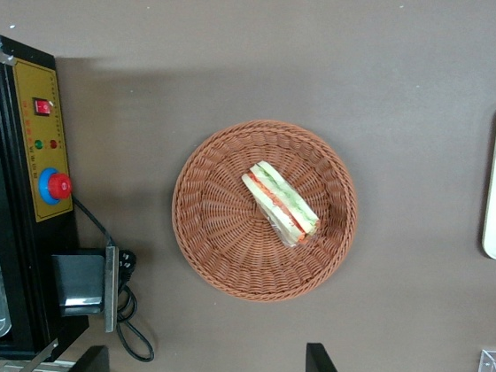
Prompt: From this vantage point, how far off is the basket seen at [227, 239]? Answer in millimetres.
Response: 598mm.

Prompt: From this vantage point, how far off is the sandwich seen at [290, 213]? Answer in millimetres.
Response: 481mm.

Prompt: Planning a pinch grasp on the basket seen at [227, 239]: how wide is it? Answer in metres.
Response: 0.289m.

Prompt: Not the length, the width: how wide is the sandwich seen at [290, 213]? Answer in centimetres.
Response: 5.5cm.

